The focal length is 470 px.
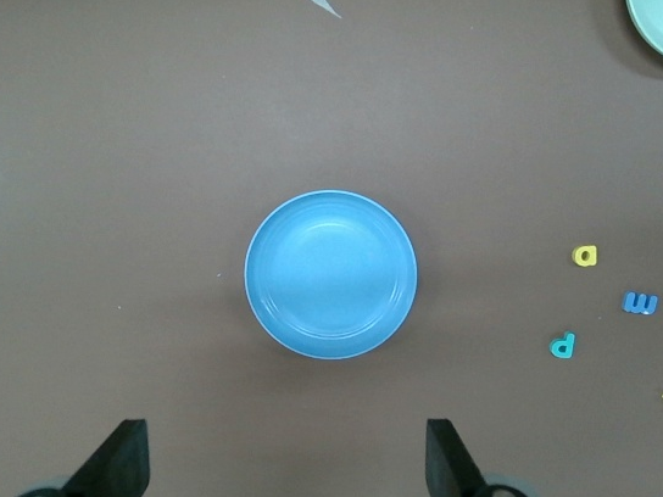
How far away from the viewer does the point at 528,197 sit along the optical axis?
1.824 ft

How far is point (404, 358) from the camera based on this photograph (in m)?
0.58

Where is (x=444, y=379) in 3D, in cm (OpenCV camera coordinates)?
(13.8, 16.1, 58.2)

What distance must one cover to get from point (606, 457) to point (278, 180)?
53.5cm

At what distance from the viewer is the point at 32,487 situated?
59.5 centimetres

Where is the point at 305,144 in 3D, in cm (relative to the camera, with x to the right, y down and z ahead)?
(-3.0, -12.0, 54.5)

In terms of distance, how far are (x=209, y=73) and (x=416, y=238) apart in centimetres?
30.5

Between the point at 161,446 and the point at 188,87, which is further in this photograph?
the point at 161,446

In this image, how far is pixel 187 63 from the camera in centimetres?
53.1

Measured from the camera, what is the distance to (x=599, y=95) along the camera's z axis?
1.777ft

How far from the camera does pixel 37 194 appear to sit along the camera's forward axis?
0.55 m

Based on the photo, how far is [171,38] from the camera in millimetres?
528

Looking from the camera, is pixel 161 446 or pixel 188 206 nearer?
pixel 188 206

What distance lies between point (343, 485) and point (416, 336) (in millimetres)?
216

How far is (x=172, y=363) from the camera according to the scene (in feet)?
1.89

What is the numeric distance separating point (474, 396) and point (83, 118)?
0.57 meters

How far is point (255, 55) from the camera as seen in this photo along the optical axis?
20.93 inches

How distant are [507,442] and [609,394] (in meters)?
0.14

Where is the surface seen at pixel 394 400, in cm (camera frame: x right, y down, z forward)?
(7.7, 18.8, 58.5)

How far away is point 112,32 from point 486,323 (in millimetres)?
552
